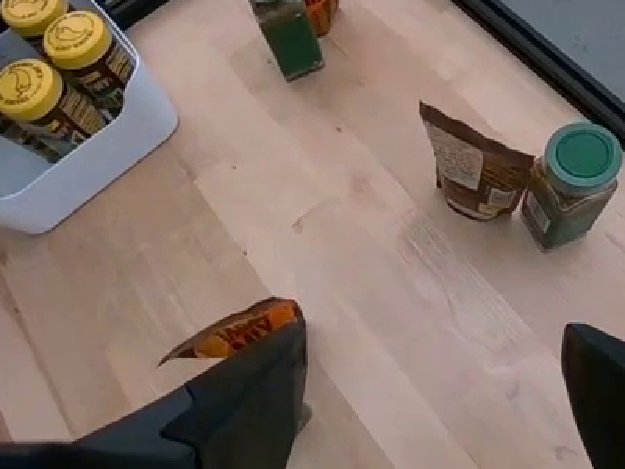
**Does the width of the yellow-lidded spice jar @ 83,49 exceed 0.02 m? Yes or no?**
Yes.

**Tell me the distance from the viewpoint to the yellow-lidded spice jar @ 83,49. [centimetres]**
Its depth is about 38 cm.

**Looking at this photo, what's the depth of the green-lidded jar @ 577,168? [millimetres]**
It's 304 mm away.

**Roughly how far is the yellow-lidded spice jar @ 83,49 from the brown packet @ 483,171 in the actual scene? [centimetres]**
That's roughly 32 cm.

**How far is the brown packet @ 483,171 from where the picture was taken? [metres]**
The brown packet @ 483,171 sits about 0.35 m away.

